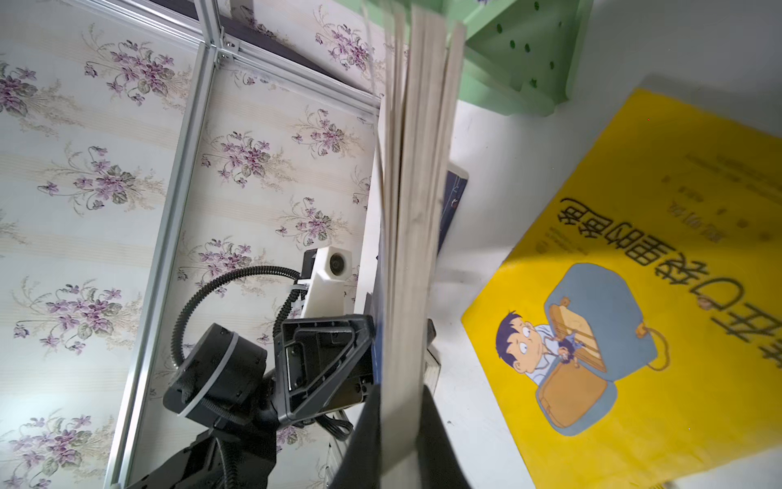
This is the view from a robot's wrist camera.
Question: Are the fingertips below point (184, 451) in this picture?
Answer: no

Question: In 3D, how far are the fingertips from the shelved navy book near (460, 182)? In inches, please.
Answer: 10.9

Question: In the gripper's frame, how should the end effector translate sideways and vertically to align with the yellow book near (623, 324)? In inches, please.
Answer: right 5.1; down 0.8

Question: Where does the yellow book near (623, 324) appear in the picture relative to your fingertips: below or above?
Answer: above

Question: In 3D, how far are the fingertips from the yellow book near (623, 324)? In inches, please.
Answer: 5.6

